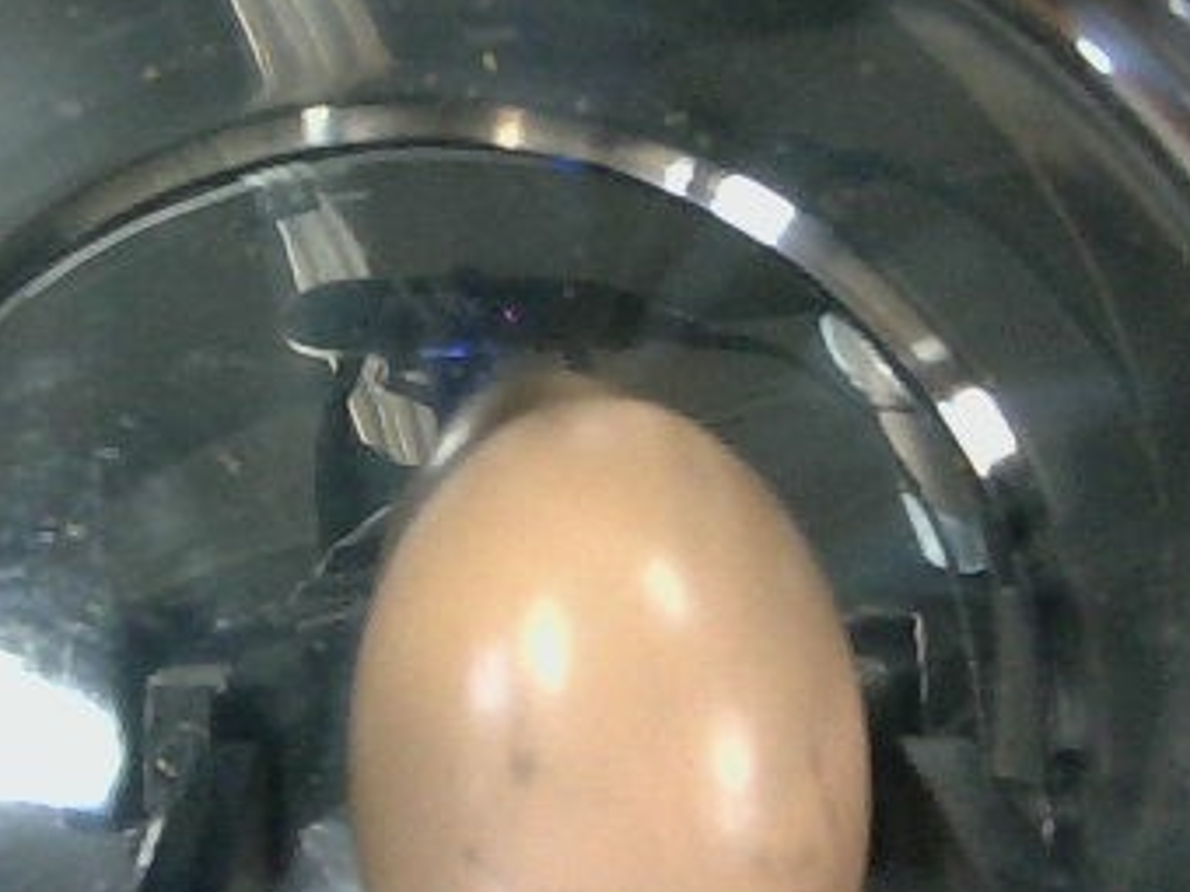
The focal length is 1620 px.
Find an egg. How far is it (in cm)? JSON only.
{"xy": [614, 750], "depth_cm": 13.5}
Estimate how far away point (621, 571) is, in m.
0.146
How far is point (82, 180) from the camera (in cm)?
16.5
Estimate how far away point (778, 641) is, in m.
0.147
